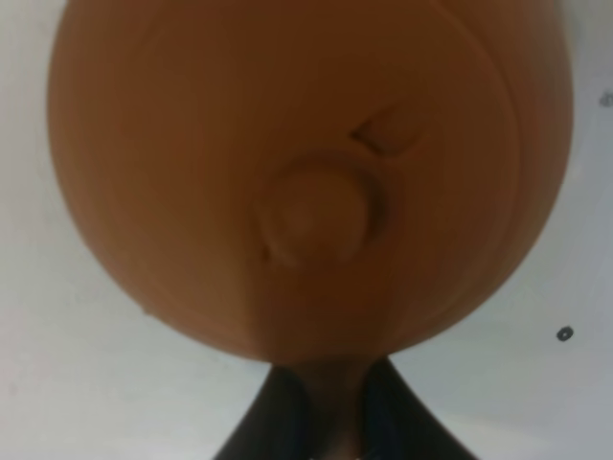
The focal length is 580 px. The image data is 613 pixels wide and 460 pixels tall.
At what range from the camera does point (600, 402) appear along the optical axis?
0.630 feet

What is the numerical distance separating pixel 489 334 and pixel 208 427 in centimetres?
9.6

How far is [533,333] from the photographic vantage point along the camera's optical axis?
18.3 cm

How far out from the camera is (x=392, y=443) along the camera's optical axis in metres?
0.084

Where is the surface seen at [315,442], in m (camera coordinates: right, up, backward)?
(0.002, -0.038, -0.106)

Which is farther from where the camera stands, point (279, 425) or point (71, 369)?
point (71, 369)

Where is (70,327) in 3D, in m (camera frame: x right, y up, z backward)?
(-0.070, -0.028, -0.175)

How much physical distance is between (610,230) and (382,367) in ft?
0.322

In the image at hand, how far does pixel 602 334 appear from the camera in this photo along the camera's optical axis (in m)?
0.182

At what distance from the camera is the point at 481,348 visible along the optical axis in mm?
185

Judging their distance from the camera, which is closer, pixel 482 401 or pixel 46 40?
pixel 46 40

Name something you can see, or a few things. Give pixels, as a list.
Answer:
- brown teapot (306,172)

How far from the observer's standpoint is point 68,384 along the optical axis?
0.185m

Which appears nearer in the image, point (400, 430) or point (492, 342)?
point (400, 430)

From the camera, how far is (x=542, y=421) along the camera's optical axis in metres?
0.196

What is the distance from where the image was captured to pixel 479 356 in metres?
0.186

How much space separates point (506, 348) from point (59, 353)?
14.0 cm

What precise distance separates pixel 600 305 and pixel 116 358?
0.149 metres
